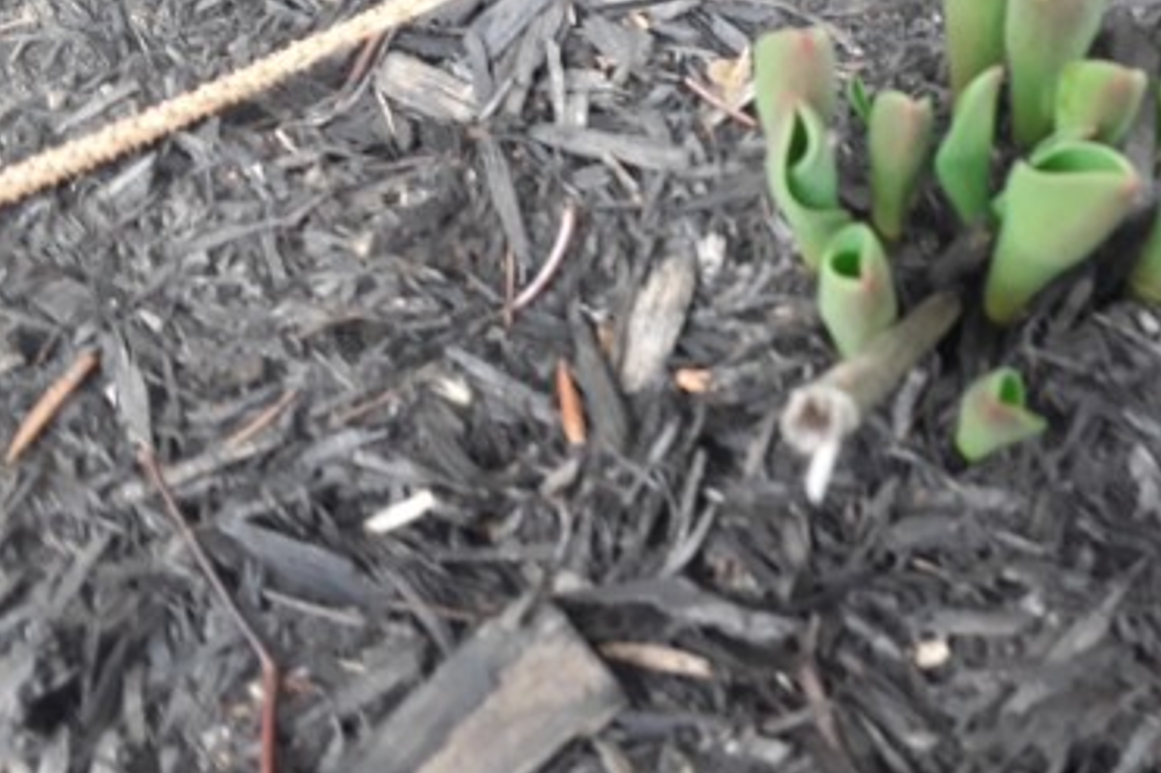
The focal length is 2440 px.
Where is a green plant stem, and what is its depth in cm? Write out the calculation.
Pixel: (865, 377)
Endpoints: (787, 442), (956, 298)
Size in the image = sqrt((956 - 787)^2 + (442 - 298)^2) = 222 px
True size: about 4.6 cm
Depth = focal length * true size / size in the image = 2440 * 4.6 / 222 = 50.6 cm
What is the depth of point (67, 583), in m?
0.572
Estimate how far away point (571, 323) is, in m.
0.596
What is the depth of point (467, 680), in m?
0.547
